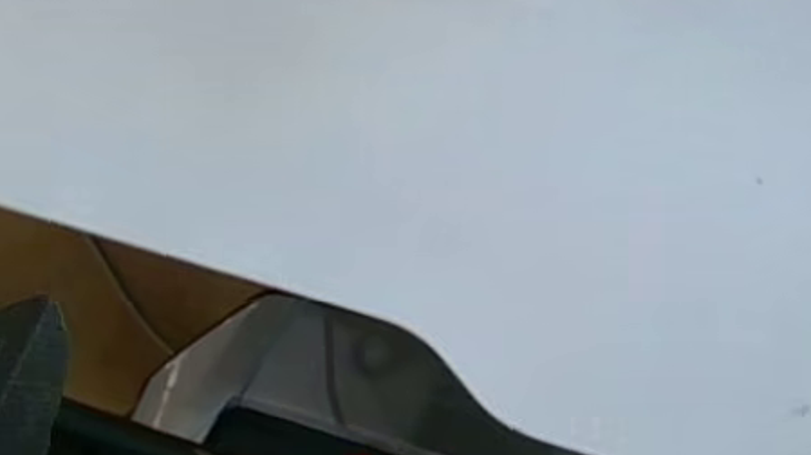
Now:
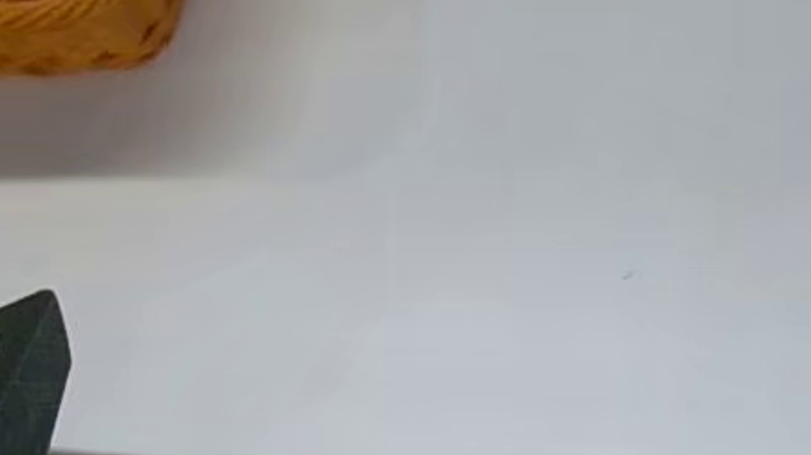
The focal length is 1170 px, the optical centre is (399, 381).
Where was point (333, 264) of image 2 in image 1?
[457, 103]
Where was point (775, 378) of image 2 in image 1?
out of view
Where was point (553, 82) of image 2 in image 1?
out of view
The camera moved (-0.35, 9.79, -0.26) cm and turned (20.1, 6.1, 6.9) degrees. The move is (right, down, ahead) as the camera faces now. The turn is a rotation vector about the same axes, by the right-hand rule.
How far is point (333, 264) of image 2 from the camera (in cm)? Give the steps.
Same point in image 1: (457, 103)
Lens distortion: small
Corrected for the turn = (457, 103) rotated by (-20.1, -6.1, -6.9) degrees = (323, 521)
Shift in y = 521 - 264 = 257 px
Pixels from centre = 521 - 381 = 140 px
Depth = (focal length * move down - pixels from centre * move ahead) / shift = (1170 * 9.79 - 140 * (-0.26)) / 257 = (11454.3 - (-36.4)) / 257 = 11490.7 / 257 = 44.7 cm
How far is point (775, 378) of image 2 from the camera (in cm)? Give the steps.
Same point in image 1: out of view, so can't triangulate
Estimated depth: about 39.3 cm
